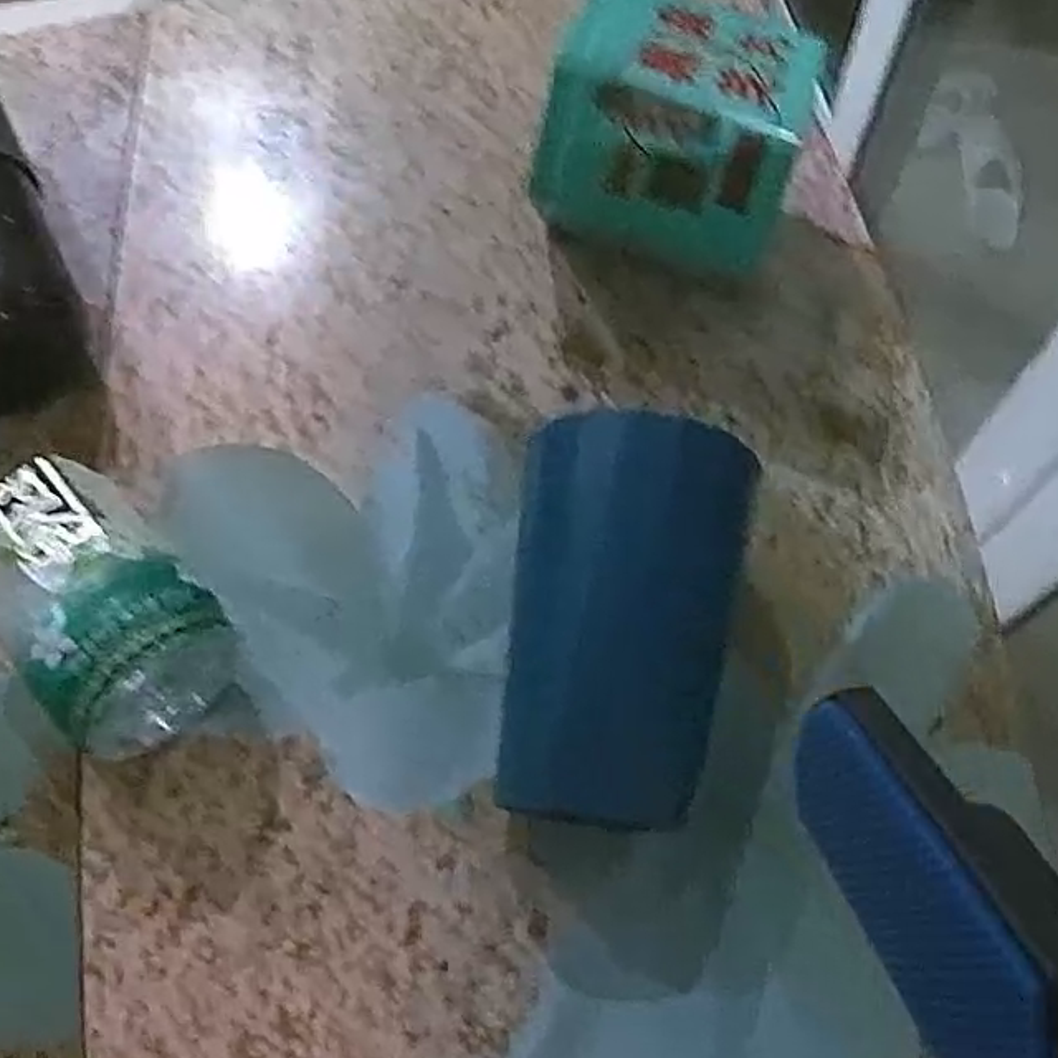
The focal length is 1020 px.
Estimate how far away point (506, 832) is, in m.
0.30
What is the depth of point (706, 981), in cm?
26.6
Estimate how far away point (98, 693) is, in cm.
26.9
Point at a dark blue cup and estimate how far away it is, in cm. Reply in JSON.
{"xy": [638, 503], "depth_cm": 27.7}
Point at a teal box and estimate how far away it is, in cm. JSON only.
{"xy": [676, 114], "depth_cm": 32.3}
